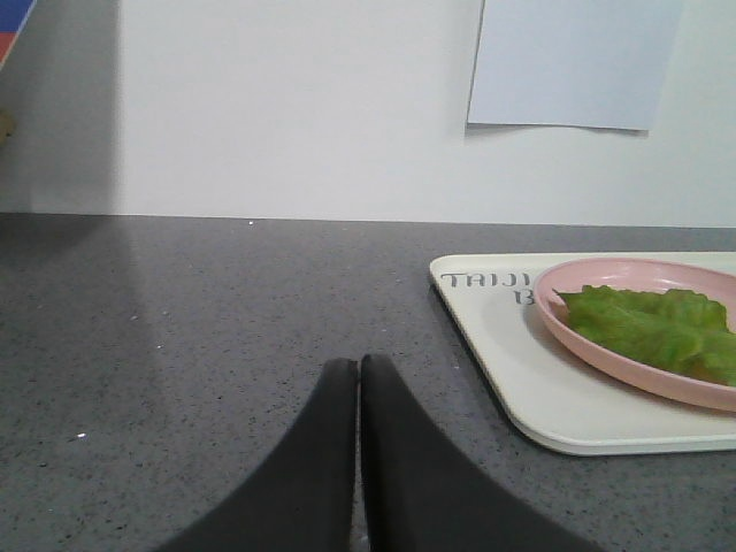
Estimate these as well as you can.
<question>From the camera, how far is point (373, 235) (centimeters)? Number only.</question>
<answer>61.6</answer>
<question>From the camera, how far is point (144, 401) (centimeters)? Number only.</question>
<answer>31.6</answer>
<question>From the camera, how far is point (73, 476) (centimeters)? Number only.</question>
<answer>26.0</answer>
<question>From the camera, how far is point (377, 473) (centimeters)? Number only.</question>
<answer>8.4</answer>
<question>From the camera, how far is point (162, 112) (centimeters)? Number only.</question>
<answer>63.3</answer>
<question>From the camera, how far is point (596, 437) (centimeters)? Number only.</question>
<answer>29.9</answer>
